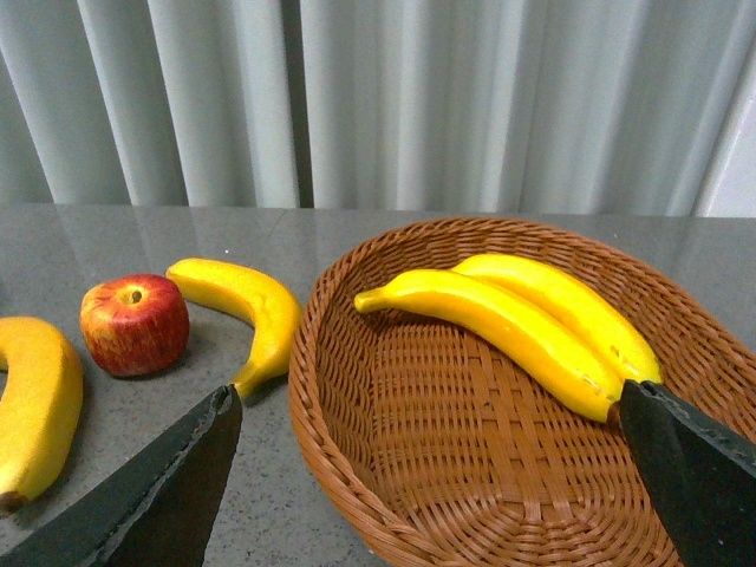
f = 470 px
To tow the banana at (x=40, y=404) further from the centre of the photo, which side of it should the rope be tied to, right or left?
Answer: left
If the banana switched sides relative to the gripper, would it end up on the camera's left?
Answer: no
